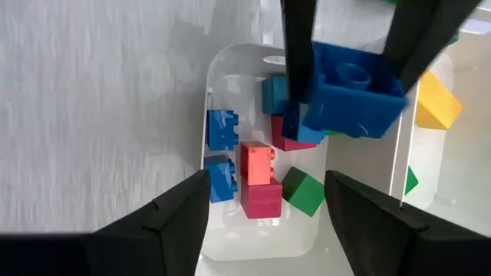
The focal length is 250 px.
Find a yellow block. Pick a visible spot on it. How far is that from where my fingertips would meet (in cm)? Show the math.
Where the fingertips would meet: pixel (269, 180), depth ≈ 10.9 cm
Yellow block: pixel (436, 103), depth ≈ 24.1 cm
Forward = object depth - fingertip depth = 24.1 - 10.9 = 13.2 cm
Right of the fingertips ≈ 17.6 cm
Down from the fingertips ≈ -5.2 cm
Total distance = √(forward² + right² + down²) = √(13.2² + 17.6² + (-5.2)²) = 22.6 cm
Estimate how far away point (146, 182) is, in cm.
22.3
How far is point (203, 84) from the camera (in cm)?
22.4
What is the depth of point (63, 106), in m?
0.203
